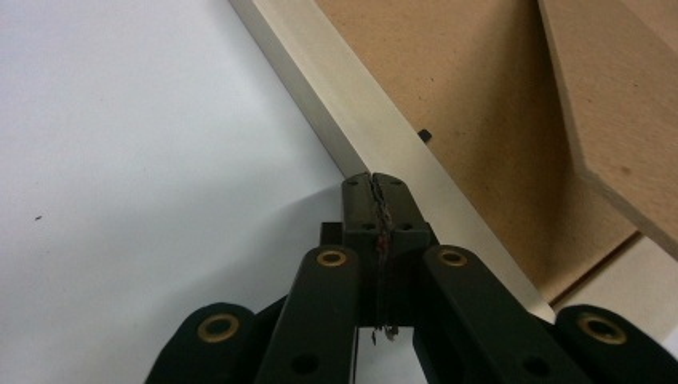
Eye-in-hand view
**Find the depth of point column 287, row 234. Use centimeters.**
11.5 cm

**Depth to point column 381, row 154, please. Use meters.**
0.114 m

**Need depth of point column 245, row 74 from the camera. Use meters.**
0.141 m

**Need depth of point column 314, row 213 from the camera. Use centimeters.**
11.4 cm

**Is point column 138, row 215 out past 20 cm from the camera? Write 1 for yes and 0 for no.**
0

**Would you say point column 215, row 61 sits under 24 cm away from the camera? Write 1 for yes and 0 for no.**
1

